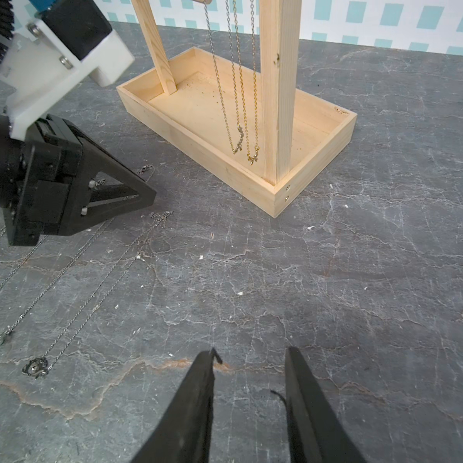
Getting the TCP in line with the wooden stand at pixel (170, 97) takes 0.131 m to the left and 0.072 m up.
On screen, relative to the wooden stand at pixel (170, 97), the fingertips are lower.
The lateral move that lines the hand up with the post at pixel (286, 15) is 0.022 m to the right.
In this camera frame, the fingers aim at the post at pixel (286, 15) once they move up.
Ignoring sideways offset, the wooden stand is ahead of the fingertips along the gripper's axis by 0.402 m.
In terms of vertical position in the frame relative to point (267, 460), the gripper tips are further up.
